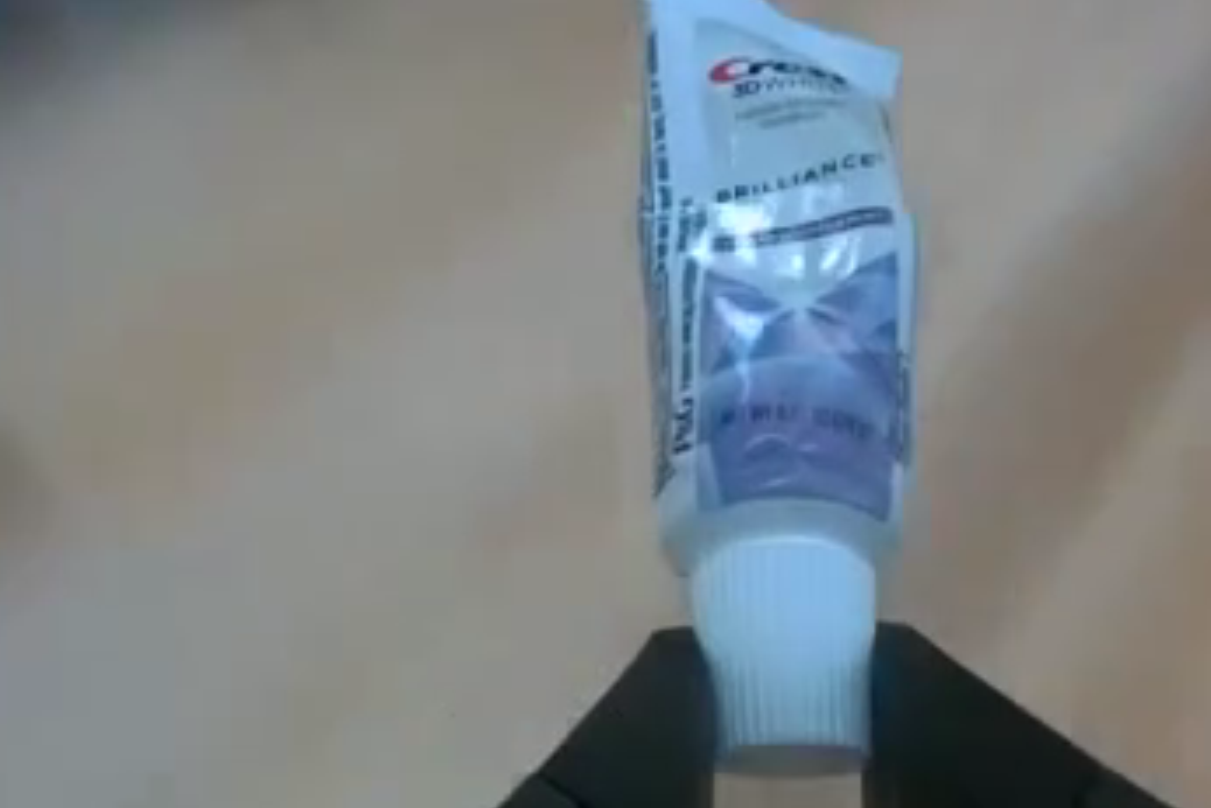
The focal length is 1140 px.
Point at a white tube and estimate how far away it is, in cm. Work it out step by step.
Location: (775, 222)
Edges: (652, 369), (908, 369)
Size in pixels = 908 - 652 = 256 px
Real size ≈ 2.4 cm
Distance from the camera = focal length * real size / size in pixels = 1140 * 2.4 / 256 = 10.7 cm
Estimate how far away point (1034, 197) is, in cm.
24.4
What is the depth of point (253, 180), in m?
0.217
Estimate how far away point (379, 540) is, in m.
0.178
